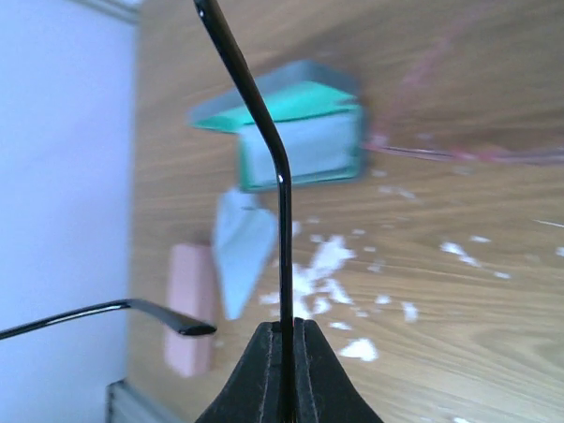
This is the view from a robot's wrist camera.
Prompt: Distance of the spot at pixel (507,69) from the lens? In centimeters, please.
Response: About 23.6 centimeters from the camera.

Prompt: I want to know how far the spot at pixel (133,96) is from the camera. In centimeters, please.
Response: Roughly 71.6 centimeters.

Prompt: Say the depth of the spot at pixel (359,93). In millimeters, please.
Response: It's 319 millimeters away.

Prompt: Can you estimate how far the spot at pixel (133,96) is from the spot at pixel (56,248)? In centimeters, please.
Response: Straight line: 31.6 centimeters.

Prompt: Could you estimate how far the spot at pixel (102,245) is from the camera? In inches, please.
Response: 26.8 inches or so.

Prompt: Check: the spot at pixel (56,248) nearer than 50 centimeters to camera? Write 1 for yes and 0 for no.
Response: 0

